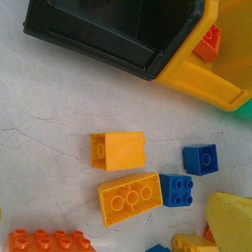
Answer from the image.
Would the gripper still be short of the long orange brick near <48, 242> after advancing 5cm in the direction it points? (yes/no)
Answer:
No.
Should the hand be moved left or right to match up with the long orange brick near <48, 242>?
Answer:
Left.
